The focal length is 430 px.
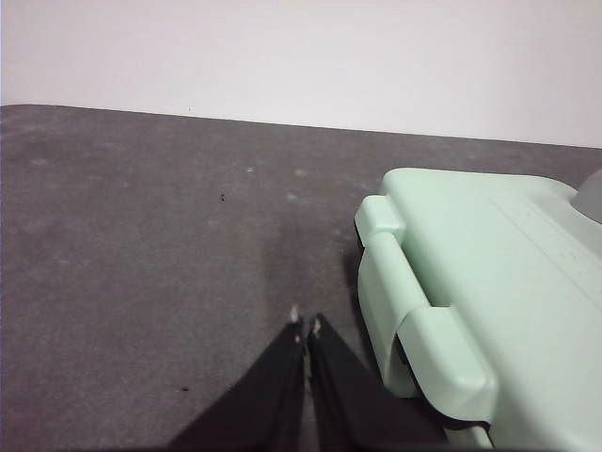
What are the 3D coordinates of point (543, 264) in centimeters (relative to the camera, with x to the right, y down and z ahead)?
(13.2, 2.1, 24.2)

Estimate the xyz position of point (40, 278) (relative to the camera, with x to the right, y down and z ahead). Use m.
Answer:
(-0.196, 0.038, 0.316)

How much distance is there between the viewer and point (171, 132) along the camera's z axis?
2.000 ft

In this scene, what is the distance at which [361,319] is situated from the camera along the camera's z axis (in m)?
0.317

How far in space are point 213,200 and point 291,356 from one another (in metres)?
0.373

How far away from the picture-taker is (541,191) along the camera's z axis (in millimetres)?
337

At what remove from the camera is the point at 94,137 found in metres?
0.563

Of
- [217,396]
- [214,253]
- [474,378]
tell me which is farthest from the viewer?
[214,253]

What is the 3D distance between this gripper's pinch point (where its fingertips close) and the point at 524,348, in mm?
111

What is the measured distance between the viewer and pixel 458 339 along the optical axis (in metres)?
0.194

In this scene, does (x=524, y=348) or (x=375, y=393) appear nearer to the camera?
(x=375, y=393)

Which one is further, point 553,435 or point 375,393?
point 553,435

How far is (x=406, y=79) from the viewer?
0.696m

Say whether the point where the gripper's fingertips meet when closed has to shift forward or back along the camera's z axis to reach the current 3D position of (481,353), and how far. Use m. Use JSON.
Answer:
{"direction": "forward", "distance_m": 0.062}

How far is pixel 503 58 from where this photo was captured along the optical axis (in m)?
0.693

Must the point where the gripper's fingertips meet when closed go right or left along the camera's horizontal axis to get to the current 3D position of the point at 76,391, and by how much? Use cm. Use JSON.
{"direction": "left", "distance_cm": 13.1}

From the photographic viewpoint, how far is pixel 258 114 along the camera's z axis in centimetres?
68.7

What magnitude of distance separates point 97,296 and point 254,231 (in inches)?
5.78

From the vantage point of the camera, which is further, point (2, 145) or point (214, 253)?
point (2, 145)

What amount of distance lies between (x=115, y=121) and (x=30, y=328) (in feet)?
1.391

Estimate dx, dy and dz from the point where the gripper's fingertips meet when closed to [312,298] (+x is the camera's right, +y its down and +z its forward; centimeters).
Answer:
(0.3, 2.6, 20.8)

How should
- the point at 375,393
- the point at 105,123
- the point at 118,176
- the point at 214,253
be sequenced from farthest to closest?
the point at 105,123, the point at 118,176, the point at 214,253, the point at 375,393

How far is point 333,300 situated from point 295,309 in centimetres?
3.3

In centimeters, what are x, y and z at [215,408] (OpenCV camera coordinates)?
(-1.6, 3.2, 7.6)

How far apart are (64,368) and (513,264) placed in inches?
10.43

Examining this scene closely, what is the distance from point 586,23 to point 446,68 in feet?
0.744

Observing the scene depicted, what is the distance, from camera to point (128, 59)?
0.619 metres
